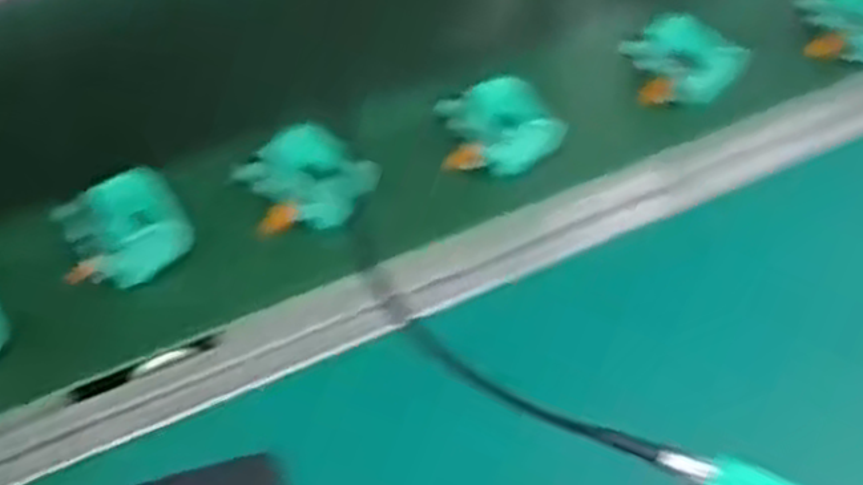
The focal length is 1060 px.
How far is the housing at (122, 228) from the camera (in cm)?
74.6
